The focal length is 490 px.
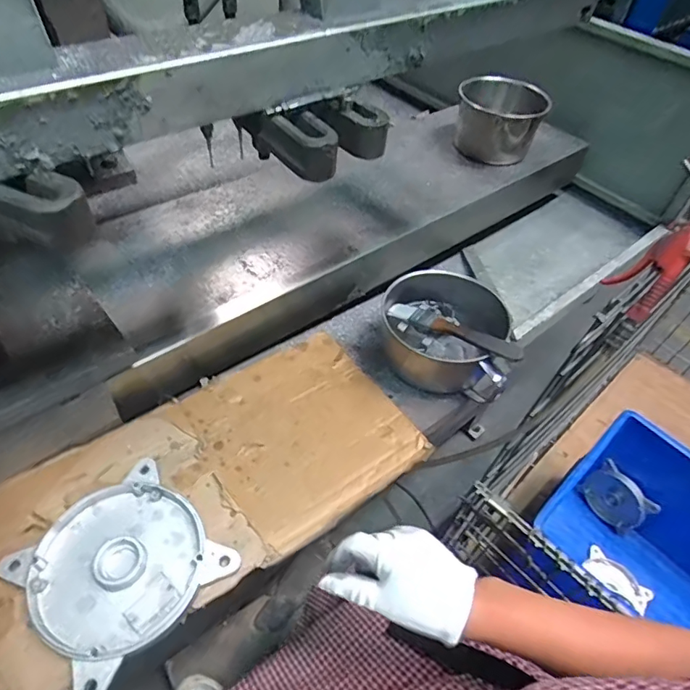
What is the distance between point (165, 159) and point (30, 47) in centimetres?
75.7

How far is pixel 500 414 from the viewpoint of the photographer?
4.975 ft

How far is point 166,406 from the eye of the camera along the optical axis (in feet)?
1.784

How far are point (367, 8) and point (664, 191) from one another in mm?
997

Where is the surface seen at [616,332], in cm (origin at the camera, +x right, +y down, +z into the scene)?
(35.7, -1.7, 65.1)

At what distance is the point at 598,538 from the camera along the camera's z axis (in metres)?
1.149

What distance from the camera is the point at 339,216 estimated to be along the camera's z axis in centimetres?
71.8

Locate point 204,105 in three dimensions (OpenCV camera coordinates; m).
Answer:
(-0.088, -0.149, 0.308)

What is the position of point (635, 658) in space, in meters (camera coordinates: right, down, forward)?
(0.217, 0.235, 0.370)

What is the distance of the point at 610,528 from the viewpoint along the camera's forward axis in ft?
3.811

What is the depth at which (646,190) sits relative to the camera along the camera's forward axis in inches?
42.88

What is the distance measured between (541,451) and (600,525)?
0.209 metres

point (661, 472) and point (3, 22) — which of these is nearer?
point (3, 22)

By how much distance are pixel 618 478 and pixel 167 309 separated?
104.2cm

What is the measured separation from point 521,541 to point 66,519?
2.277ft

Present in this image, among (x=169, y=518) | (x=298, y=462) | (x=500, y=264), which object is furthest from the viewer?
(x=500, y=264)

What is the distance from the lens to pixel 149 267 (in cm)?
61.3

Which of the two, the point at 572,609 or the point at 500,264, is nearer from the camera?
the point at 572,609

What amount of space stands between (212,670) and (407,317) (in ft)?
2.685

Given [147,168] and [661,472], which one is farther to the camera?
[661,472]

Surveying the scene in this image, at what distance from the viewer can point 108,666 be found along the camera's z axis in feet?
1.242

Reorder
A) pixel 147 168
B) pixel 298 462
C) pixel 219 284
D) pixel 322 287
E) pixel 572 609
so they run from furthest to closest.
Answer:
pixel 147 168 > pixel 322 287 > pixel 219 284 > pixel 298 462 > pixel 572 609

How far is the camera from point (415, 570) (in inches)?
16.42
